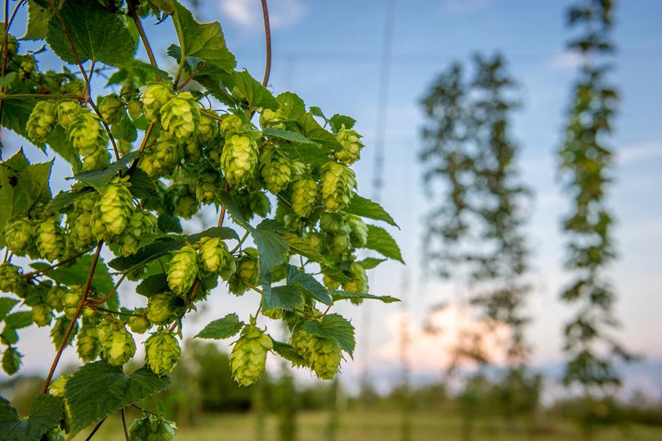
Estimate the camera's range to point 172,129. About 55.5 centimetres
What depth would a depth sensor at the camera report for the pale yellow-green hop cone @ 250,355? About 57.8 centimetres
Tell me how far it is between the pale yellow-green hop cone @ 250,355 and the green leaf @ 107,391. About 9.6 centimetres
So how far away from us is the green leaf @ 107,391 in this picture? About 57.9 centimetres
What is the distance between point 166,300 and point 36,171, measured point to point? About 16.0 centimetres
